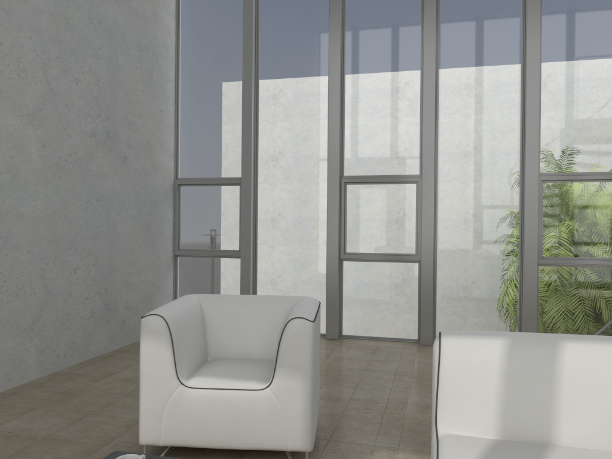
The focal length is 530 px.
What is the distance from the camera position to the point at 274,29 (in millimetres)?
5507

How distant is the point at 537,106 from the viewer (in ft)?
15.7

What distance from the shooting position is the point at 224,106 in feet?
18.5

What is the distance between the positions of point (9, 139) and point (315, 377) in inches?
103

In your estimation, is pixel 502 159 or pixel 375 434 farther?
pixel 502 159

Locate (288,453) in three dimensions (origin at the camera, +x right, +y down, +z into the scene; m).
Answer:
(-0.08, 1.05, 2.48)

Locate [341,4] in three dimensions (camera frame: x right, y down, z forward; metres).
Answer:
(0.35, -2.23, 5.25)

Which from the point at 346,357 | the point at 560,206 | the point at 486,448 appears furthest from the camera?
the point at 560,206

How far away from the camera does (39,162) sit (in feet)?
12.5

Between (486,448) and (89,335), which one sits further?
(89,335)

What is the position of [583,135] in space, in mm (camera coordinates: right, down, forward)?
(2506, -852, 4795)

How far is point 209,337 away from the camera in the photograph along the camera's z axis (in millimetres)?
2946

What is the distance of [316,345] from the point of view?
2564 mm

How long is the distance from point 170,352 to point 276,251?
3.08 meters

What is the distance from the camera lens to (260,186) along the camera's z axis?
18.2 feet

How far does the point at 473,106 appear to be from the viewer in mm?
5024

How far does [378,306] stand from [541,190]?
1.88 meters

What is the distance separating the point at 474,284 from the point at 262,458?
3130 mm

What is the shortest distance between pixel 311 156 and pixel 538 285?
98.4 inches

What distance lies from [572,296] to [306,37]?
3.58m

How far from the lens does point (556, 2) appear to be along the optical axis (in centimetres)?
484

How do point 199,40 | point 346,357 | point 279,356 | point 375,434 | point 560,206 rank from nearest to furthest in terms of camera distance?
point 279,356 < point 375,434 < point 346,357 < point 560,206 < point 199,40

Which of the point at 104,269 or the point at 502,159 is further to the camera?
the point at 502,159
